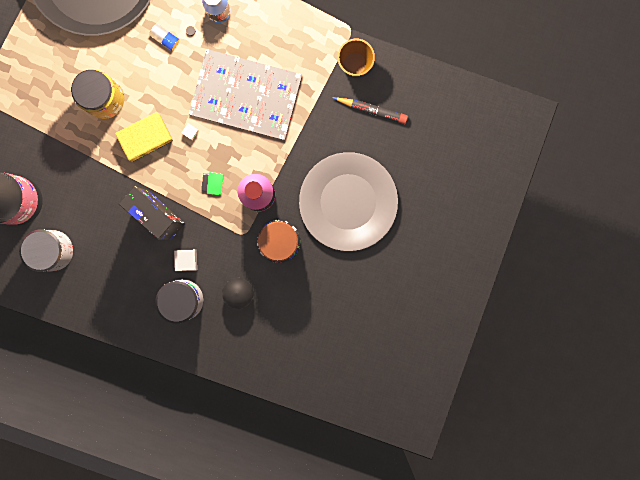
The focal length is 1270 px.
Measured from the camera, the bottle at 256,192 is 2.1 metres away.
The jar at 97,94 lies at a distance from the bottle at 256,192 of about 0.3 metres.
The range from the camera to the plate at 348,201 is 2.3 metres.
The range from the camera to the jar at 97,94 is 2.2 metres.
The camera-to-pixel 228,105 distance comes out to 2.3 metres.
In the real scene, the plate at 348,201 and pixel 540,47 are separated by 0.9 metres, point to point.
